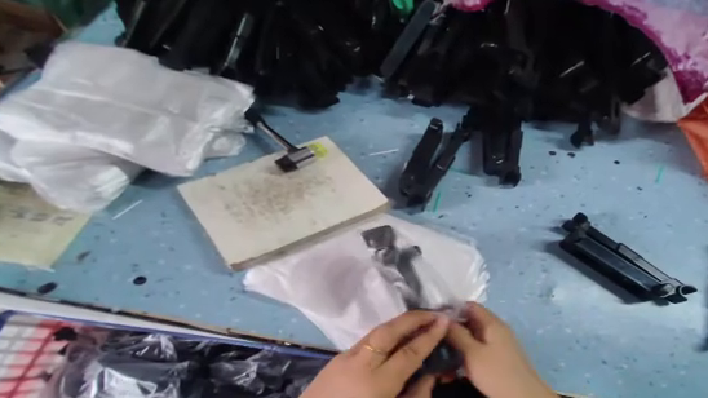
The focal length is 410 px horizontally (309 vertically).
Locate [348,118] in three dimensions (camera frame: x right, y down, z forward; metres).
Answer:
(-0.001, -0.143, 0.596)

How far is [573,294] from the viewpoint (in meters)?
0.41

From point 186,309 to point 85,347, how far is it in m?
0.55

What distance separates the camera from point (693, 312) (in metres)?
0.37

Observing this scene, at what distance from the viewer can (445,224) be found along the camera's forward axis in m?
0.48

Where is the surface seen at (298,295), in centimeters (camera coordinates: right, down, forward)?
(-5.6, 13.8, 45.0)

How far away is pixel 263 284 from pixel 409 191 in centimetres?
21.0

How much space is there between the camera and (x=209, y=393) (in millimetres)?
721

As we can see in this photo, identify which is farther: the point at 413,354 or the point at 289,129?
the point at 289,129

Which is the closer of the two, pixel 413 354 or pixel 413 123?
pixel 413 354

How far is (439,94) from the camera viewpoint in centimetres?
56.6

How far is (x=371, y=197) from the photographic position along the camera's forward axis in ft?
1.60

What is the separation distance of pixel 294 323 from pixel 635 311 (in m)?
0.38

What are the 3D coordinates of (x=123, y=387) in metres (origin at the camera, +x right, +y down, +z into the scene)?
(-0.367, 0.410, 0.729)

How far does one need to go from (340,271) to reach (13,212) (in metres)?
0.41

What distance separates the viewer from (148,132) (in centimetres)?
52.9

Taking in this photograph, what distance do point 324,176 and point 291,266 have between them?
0.15 meters

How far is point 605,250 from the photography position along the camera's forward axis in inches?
15.75

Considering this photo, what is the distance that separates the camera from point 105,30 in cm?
77.5

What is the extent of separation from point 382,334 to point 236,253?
0.768 feet
